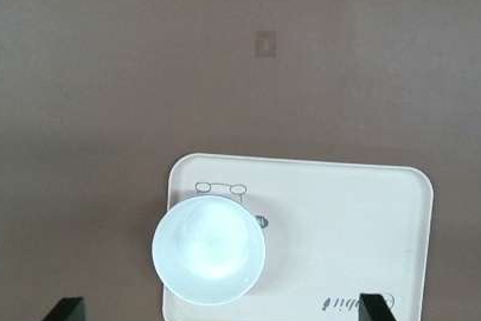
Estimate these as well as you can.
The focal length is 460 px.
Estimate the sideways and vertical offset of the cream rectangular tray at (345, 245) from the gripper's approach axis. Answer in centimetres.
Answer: 11.8 to the right, 10.7 down
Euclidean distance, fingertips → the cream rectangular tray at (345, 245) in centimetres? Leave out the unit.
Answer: 40.3
